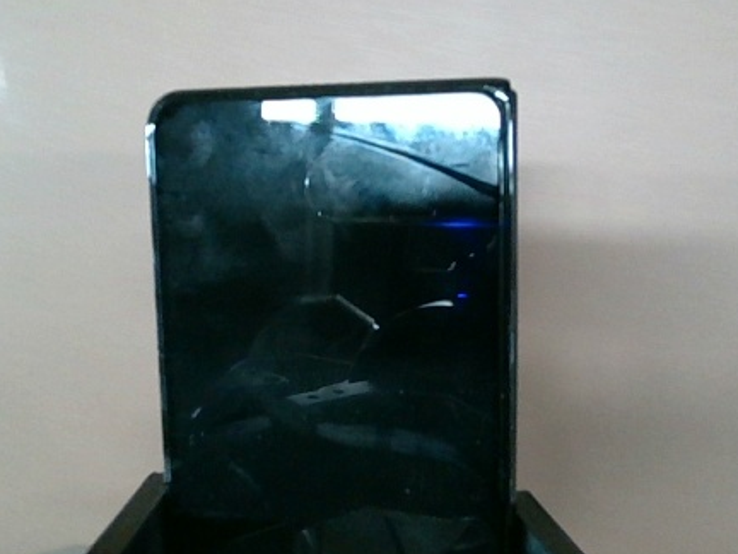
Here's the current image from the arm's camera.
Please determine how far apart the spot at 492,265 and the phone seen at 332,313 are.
around 3.1 centimetres

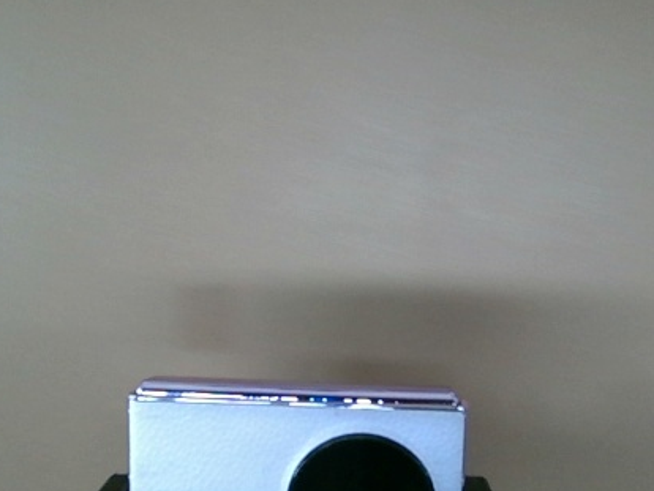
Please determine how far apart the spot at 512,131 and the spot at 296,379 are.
around 13.8 centimetres

